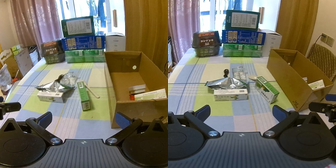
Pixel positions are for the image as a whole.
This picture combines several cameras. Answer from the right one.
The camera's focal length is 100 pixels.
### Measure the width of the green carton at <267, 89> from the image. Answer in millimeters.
60

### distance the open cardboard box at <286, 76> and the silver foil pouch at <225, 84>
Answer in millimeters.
265

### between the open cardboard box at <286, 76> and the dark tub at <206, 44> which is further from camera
dark tub

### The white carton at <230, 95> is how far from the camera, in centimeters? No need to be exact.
35

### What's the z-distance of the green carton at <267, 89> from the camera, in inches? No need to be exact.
14

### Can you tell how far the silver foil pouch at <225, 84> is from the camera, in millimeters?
391

